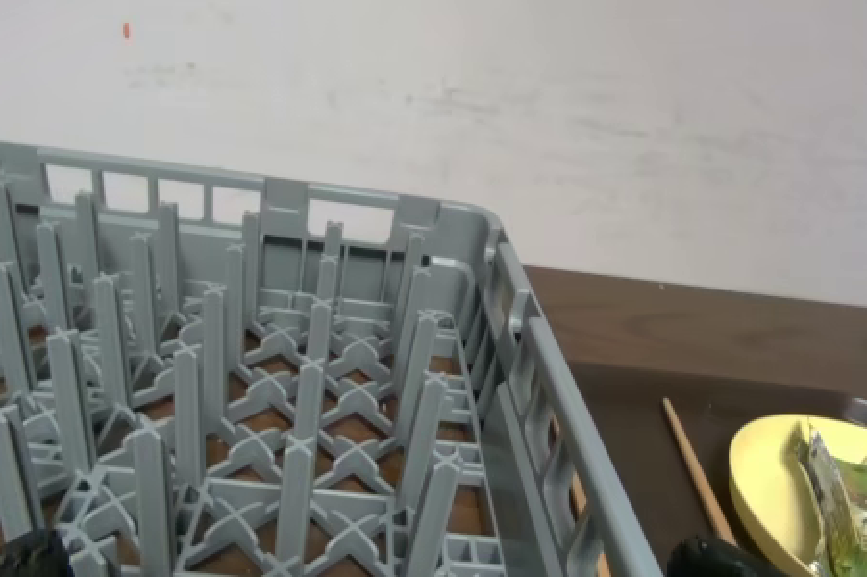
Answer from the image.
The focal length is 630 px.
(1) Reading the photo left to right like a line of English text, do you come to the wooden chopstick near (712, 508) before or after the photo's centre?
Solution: after
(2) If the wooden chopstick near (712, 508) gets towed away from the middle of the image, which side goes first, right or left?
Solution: right
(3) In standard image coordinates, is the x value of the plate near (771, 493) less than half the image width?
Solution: no
